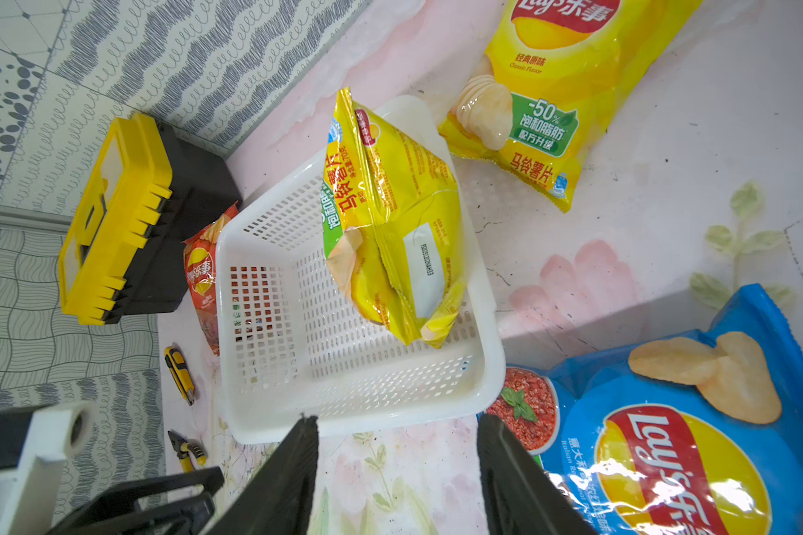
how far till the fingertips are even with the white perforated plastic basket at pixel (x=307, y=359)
275 mm

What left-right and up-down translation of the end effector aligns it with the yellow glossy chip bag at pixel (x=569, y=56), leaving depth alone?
140 mm to the right and 118 mm up

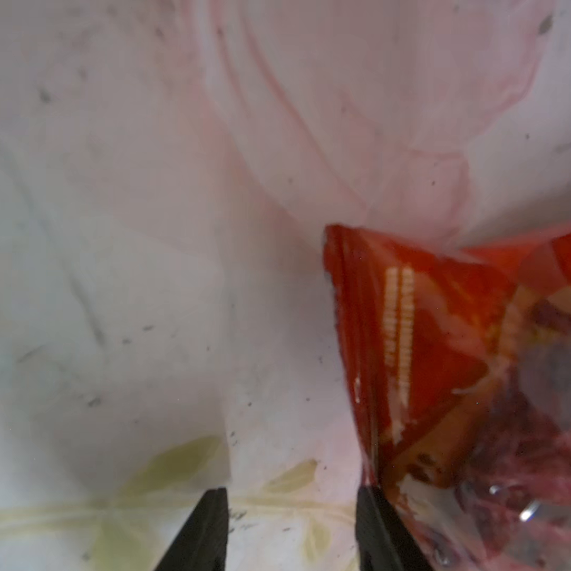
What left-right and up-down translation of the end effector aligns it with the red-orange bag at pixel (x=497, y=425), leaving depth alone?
41 mm to the right and 37 mm up

